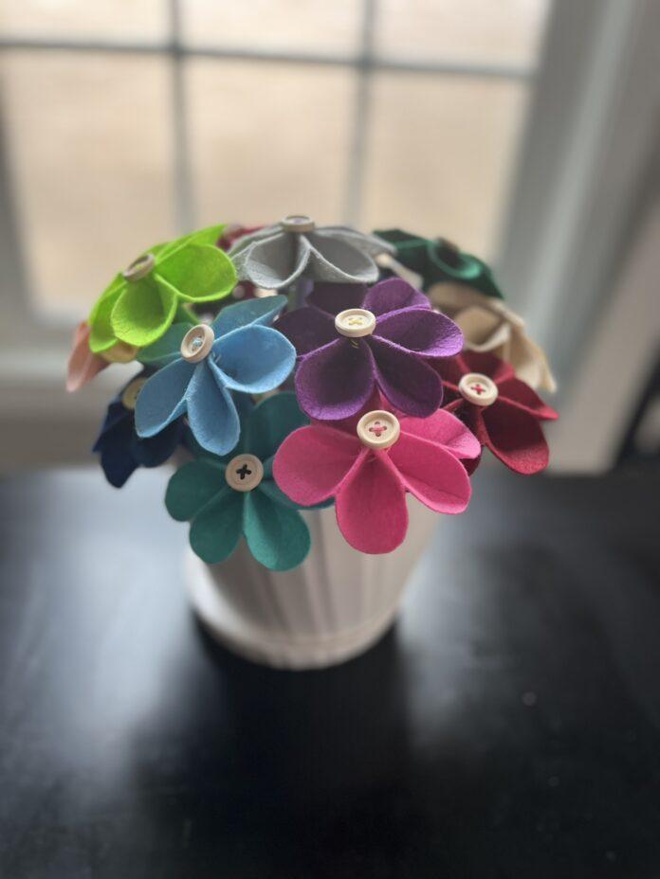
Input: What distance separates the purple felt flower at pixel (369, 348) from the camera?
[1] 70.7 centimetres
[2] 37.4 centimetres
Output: [2] 37.4 centimetres
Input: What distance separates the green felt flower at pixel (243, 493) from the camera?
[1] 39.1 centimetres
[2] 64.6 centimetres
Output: [1] 39.1 centimetres
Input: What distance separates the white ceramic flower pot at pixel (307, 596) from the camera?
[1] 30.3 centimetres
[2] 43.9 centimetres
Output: [2] 43.9 centimetres
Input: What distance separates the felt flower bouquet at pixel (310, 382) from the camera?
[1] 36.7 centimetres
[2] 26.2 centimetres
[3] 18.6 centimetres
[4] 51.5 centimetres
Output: [1] 36.7 centimetres
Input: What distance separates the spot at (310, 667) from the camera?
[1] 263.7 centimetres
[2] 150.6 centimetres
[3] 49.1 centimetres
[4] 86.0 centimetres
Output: [3] 49.1 centimetres
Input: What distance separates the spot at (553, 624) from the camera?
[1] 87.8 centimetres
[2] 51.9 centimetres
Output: [2] 51.9 centimetres
